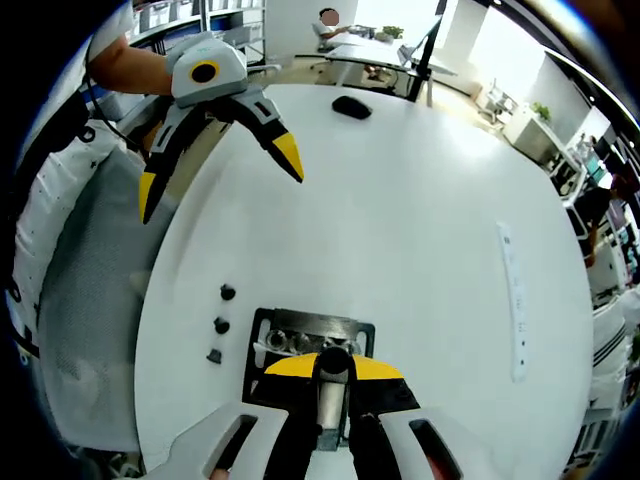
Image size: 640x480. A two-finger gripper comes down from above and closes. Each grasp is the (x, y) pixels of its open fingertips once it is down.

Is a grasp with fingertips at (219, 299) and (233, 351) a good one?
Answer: No

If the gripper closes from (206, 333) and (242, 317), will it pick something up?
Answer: Yes

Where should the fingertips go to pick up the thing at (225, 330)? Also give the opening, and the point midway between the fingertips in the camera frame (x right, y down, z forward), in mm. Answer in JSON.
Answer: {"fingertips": [[219, 312], [226, 339]], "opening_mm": 34, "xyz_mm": [-124, 80, 214]}

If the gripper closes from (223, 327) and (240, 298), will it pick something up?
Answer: No

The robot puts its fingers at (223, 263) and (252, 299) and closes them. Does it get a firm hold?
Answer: No

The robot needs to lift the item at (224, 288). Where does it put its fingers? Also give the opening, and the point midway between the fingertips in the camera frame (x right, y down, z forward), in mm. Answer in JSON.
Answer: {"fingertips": [[219, 306], [237, 278]], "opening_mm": 41, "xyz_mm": [-121, 43, 230]}

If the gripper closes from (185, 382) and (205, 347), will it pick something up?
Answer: No

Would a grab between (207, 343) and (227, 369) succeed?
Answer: Yes

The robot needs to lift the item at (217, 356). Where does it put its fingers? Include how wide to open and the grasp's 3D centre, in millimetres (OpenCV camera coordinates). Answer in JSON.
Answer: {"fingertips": [[214, 339], [220, 372]], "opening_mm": 39, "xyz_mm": [-129, 113, 199]}

